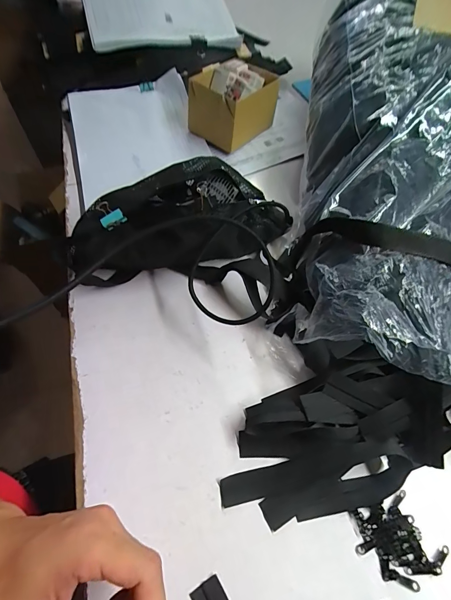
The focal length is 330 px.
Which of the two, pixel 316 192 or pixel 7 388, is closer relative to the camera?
pixel 316 192

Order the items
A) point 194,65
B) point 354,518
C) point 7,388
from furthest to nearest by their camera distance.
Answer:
point 7,388, point 194,65, point 354,518

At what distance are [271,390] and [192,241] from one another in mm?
185

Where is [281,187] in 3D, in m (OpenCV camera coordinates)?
(0.091, -0.185, 0.538)

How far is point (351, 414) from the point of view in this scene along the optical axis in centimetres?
31.8

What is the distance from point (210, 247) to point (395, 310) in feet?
0.696

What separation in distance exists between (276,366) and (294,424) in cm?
7.4

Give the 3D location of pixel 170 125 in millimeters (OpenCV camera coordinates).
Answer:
(-103, -326, 609)

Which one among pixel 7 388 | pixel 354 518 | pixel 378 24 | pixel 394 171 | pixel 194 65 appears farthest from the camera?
pixel 7 388

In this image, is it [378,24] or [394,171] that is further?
[378,24]

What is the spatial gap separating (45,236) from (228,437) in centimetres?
90.3

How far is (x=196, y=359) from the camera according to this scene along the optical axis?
371mm

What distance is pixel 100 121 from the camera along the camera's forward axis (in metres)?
0.598

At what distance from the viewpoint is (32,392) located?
1.178m

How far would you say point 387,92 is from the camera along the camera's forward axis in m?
0.393

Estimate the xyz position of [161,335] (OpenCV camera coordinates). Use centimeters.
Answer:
(-7.6, 4.2, 38.8)

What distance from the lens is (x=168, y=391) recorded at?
0.351 metres

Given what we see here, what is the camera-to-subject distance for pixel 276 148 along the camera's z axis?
58.5cm

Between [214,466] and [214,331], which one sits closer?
[214,466]

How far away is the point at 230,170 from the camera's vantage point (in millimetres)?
431

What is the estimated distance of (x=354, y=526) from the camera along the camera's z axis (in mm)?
295

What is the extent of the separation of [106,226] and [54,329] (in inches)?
40.00

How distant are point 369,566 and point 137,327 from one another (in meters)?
0.321
